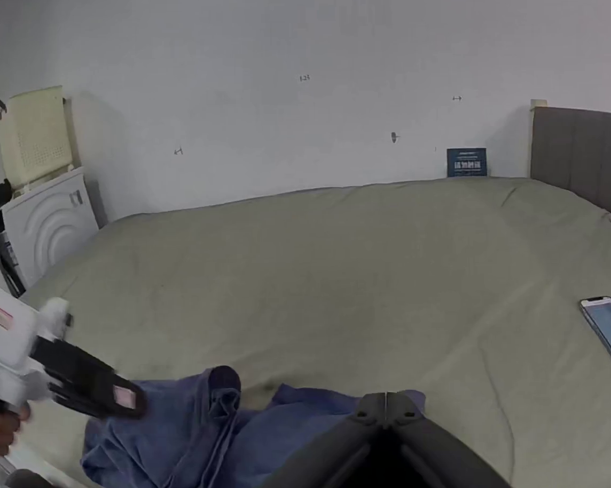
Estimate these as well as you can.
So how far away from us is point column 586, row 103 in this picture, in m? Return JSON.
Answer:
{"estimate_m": 0.858}
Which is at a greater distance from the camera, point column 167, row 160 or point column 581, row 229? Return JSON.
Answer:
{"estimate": "point column 167, row 160"}
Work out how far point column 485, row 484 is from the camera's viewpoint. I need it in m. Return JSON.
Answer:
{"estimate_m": 0.045}
